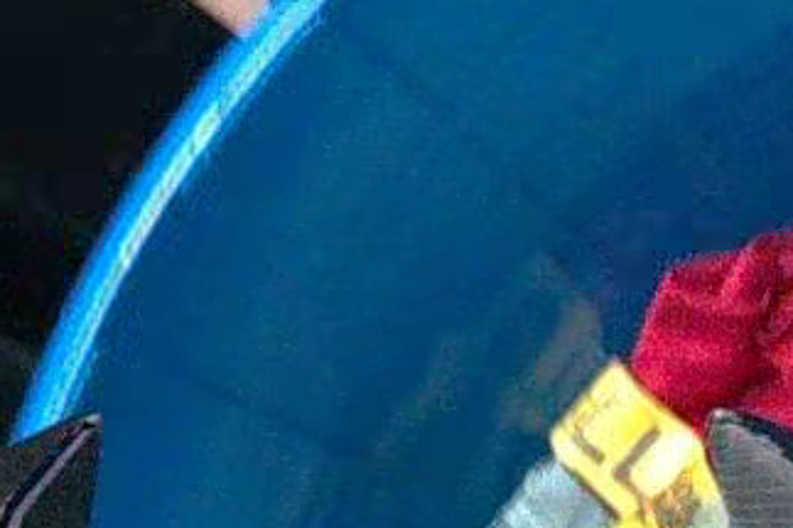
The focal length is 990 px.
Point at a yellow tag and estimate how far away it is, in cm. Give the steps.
Position in the image: (619, 440)
Endpoints: (598, 498), (676, 420)
Size in pixels = √((676 - 598)² + (498 - 420)²) = 110 px
Actual size ≈ 2.9 cm
Depth = focal length × actual size / size in pixels = 990 × 2.9 / 110 = 26.1 cm
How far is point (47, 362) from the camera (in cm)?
22.0
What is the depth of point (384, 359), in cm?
25.8
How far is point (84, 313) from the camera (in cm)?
21.9
